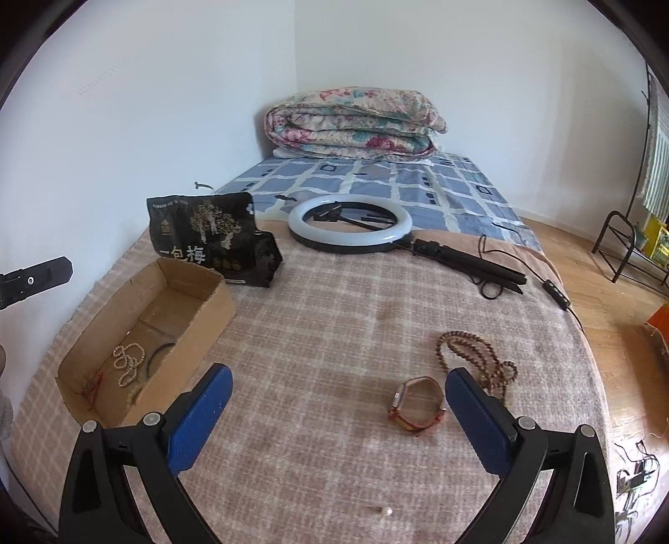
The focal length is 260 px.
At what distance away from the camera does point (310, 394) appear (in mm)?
253

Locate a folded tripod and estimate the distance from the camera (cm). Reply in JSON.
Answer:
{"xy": [470, 263], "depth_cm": 38.5}

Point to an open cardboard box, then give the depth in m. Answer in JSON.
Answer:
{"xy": [201, 331], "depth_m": 0.264}

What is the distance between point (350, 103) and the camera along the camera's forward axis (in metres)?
0.79

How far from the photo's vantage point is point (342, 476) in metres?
0.19

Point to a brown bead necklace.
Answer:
[473, 356]

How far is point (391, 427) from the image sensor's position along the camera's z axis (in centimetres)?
22.3

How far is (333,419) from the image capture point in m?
0.23

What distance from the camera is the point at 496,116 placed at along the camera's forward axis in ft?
3.29

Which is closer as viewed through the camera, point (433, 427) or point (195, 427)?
point (195, 427)

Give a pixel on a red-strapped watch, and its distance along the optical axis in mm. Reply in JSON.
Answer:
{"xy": [418, 406], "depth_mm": 237}

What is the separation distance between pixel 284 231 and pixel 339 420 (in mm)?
375

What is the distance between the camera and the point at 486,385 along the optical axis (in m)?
0.24

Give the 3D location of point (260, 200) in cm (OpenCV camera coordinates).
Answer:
(-20.6, -24.4, 64.8)

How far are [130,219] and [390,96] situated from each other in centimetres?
95.8

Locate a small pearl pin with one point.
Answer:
[383,511]

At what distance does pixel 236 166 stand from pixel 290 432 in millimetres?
963

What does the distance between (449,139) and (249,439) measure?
160.4cm

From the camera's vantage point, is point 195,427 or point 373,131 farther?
point 373,131

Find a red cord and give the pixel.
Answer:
(94, 389)

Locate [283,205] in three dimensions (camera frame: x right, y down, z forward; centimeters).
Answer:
(-13.2, -21.1, 60.6)

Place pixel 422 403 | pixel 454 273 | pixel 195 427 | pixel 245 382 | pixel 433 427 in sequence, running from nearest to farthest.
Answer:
pixel 195 427 → pixel 433 427 → pixel 422 403 → pixel 245 382 → pixel 454 273

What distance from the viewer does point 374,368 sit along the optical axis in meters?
0.27
